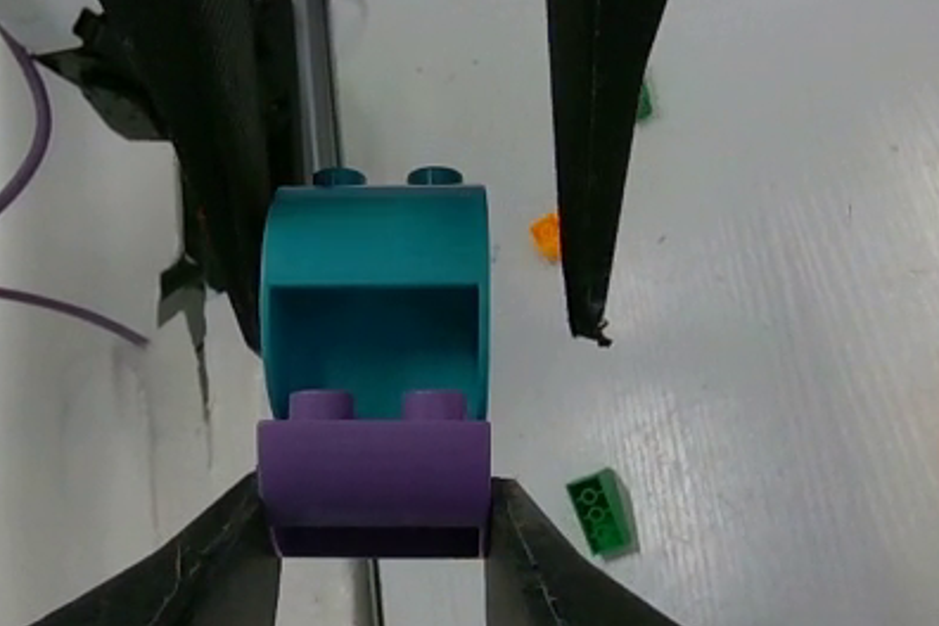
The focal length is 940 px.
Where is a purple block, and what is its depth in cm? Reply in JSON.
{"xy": [375, 482], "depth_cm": 12.4}
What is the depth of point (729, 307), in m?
0.393
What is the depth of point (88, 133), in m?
0.694
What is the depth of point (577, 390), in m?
0.419
